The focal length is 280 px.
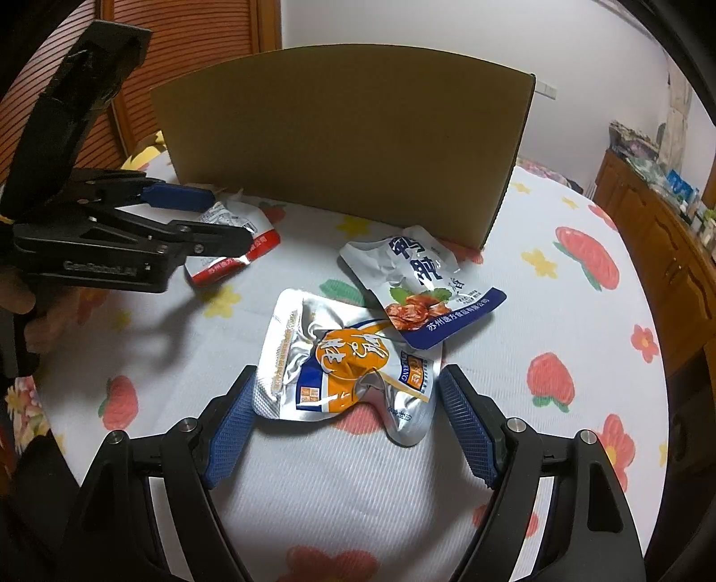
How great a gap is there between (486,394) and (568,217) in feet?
0.748

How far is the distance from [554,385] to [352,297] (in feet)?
0.407

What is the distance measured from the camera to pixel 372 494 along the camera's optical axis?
89 mm

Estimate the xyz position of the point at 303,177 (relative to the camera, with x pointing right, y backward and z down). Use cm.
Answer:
(-3.4, -18.4, -8.6)

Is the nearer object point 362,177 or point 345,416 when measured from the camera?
point 345,416

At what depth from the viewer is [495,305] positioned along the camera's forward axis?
0.128 meters

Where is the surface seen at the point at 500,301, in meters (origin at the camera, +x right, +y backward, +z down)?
(0.079, -0.129, 0.003)

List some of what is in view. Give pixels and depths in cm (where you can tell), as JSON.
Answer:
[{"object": "box", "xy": [349, 134], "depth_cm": 14.4}, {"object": "wooden cabinet", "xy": [662, 250]}, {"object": "tablecloth", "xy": [559, 313], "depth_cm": 14.1}]

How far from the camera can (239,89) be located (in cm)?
13.6

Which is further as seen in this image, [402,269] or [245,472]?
[402,269]

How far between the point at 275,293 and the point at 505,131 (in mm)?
154

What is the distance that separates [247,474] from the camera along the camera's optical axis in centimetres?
9.3

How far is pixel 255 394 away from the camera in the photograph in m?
0.099

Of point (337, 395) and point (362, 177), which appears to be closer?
point (337, 395)

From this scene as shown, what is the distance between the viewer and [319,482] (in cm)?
9.2

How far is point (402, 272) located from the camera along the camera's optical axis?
0.138 meters

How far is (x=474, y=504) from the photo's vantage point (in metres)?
0.082

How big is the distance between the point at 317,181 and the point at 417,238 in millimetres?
81
